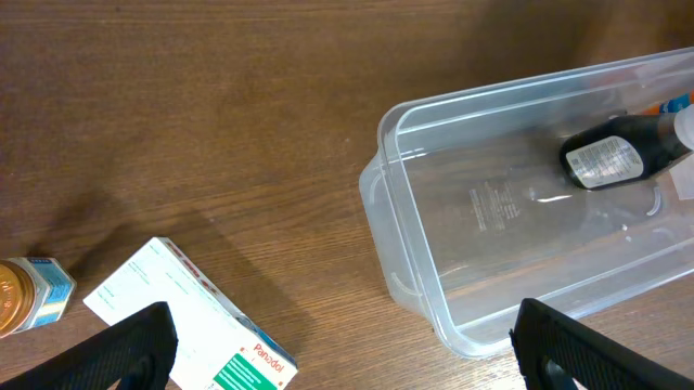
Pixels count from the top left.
The gripper backs away from the gold lid by moving to the right.
The horizontal direction the container at (495,236) must move in the image to reach the gold lid is left.
Considering only the image's vertical axis, the way the dark bottle lies from the container at (495,236) is up.
direction to move the dark bottle to reach the gold lid, left or right: left
toward the dark bottle, the camera-relative depth direction for the gold lid: farther
toward the gold lid, the camera-relative depth direction for the container at (495,236): closer
The vertical direction in the picture that takes the gold lid to the dark bottle is up.
